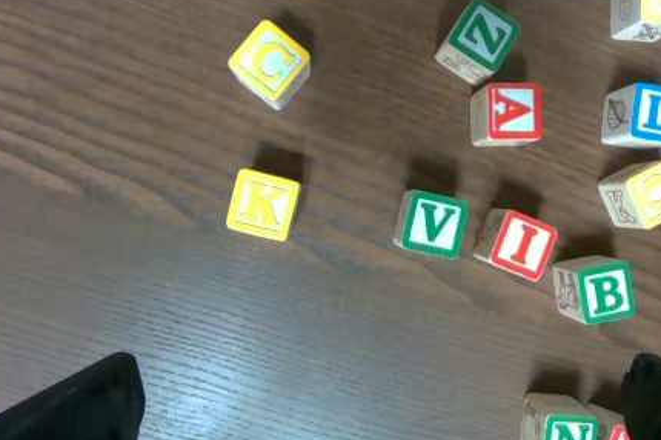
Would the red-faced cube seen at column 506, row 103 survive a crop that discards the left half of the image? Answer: yes
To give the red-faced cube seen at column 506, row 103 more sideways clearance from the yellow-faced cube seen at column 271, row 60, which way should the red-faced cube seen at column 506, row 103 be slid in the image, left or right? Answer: right
